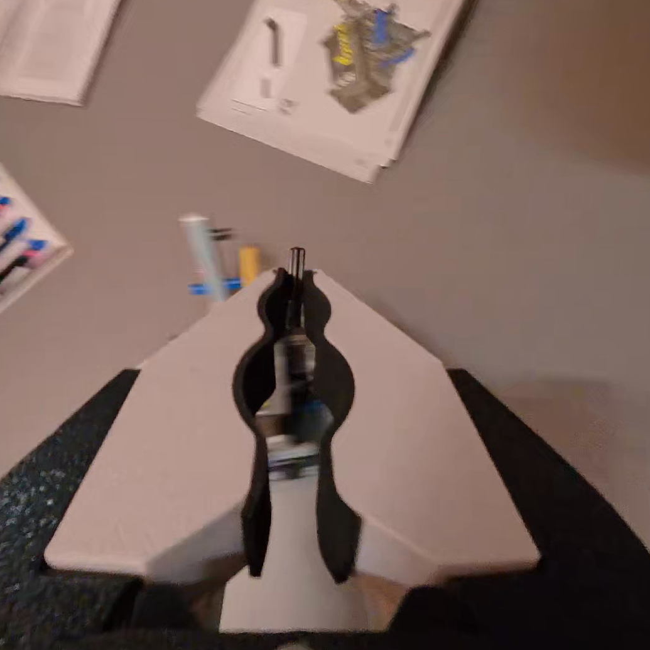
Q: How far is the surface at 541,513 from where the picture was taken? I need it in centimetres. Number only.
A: 7.2
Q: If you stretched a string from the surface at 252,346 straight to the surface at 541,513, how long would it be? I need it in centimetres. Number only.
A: 5.8
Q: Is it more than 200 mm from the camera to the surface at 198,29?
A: Yep
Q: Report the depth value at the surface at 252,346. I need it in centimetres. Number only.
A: 10.2
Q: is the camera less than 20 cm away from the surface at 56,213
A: Nope
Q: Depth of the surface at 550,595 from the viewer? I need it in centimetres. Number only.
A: 6.2
